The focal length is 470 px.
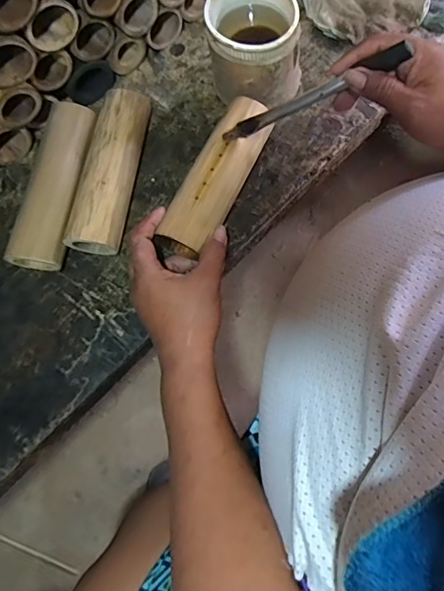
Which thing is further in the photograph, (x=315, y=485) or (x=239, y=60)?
(x=239, y=60)

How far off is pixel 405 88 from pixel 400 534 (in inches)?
11.40

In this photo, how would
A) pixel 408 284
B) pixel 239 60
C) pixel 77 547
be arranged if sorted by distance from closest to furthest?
1. pixel 408 284
2. pixel 239 60
3. pixel 77 547

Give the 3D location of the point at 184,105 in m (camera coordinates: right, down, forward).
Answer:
(-0.047, -0.234, 0.552)

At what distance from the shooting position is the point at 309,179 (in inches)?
20.06

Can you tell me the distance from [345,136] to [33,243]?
34.9 cm

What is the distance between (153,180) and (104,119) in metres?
0.08

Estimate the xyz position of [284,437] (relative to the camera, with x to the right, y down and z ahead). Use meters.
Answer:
(0.046, 0.096, 0.347)

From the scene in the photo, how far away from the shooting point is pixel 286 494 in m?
0.34

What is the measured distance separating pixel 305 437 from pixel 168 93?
0.43 meters

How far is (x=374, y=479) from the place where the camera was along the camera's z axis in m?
0.26

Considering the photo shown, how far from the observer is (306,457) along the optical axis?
0.32 m

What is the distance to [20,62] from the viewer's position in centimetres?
47.5

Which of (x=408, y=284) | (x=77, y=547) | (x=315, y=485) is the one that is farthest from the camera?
(x=77, y=547)

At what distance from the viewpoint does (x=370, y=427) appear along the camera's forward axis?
11.06 inches

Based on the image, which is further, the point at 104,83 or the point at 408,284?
the point at 104,83

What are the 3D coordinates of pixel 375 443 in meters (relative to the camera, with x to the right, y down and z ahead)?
(0.090, 0.083, 0.279)

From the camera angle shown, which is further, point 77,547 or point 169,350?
point 77,547

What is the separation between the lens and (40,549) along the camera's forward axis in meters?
1.02

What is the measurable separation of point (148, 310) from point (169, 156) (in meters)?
0.20

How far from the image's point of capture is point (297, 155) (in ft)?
1.68

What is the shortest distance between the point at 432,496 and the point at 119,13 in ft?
1.73

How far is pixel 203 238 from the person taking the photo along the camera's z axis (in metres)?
0.45
